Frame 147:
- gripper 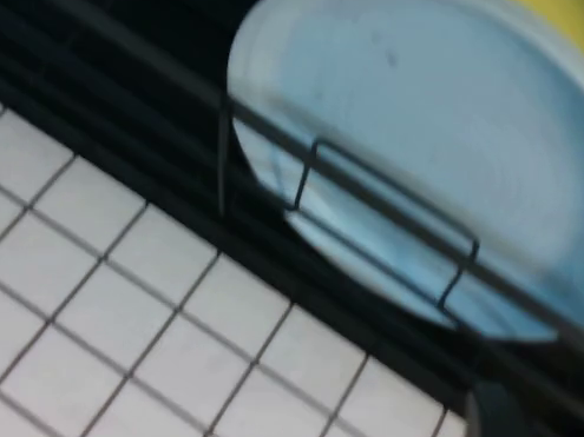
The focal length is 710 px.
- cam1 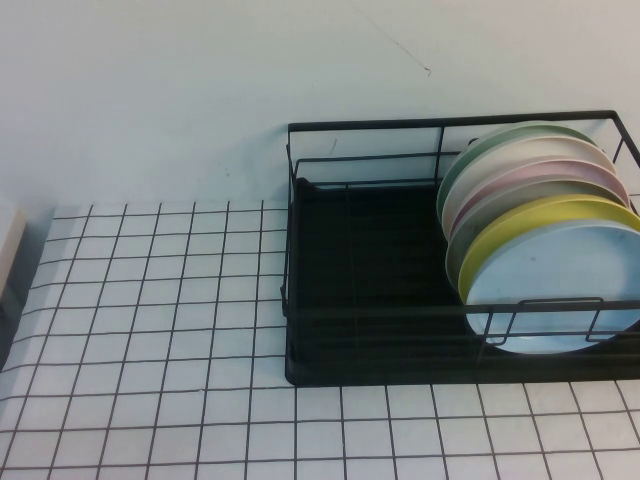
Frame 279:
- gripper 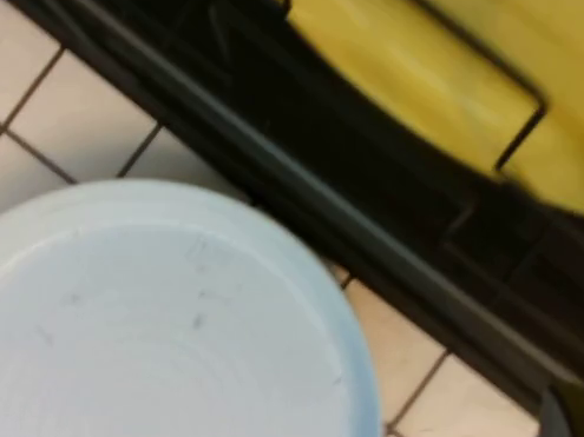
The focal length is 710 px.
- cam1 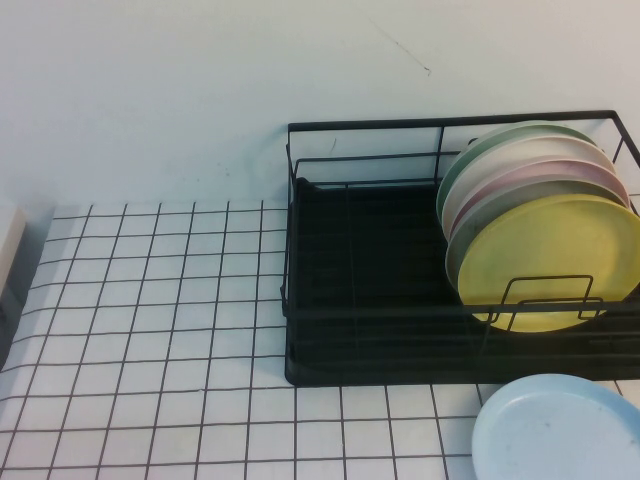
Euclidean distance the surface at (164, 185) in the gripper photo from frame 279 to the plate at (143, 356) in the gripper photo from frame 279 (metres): 0.073
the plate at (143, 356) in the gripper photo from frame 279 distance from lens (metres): 0.304
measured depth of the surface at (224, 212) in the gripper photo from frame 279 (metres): 0.307
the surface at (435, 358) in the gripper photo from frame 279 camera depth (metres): 0.302
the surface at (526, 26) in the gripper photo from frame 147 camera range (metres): 0.240
